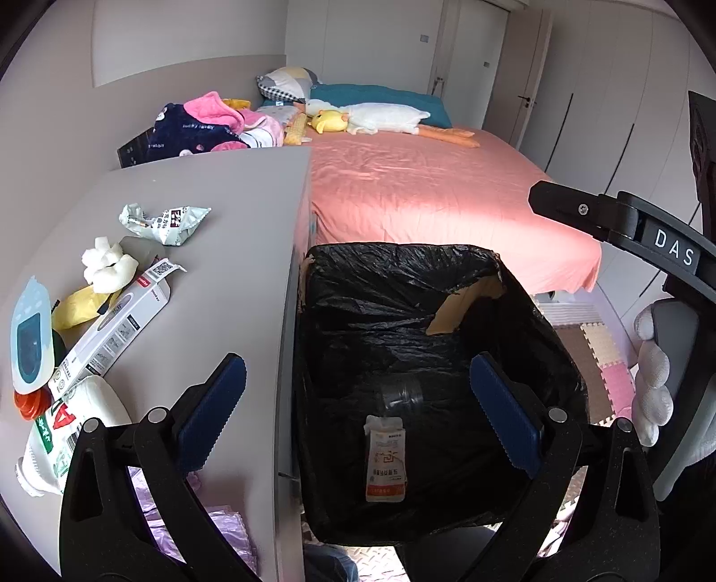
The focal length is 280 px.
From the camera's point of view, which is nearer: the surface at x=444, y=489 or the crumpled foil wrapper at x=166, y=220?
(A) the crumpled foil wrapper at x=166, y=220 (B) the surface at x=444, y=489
A
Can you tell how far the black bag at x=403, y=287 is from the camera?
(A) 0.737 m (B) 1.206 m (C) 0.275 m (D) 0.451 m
D
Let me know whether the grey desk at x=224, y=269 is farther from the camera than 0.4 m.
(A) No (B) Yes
A
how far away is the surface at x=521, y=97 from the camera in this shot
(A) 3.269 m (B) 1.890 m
B
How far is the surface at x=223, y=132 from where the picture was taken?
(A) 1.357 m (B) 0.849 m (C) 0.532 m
C
